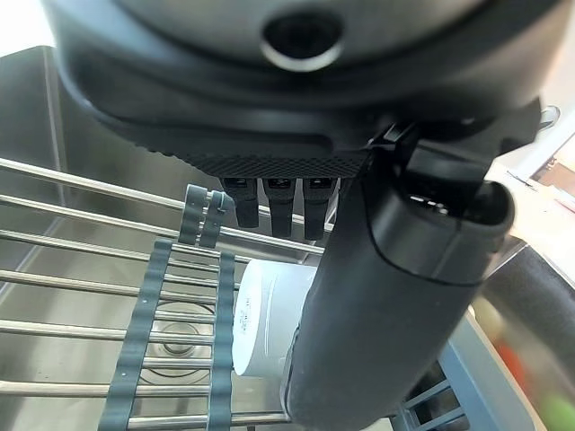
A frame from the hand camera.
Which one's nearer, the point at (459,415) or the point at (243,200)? The point at (243,200).
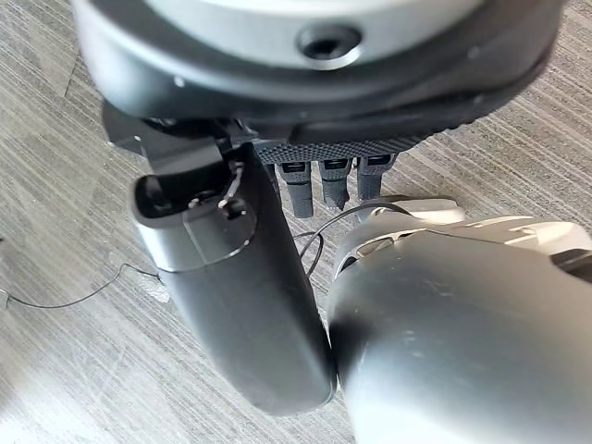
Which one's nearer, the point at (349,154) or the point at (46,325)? The point at (349,154).
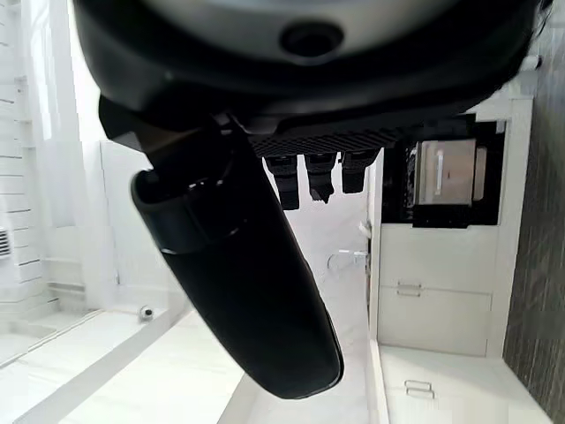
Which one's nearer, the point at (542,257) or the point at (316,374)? The point at (316,374).
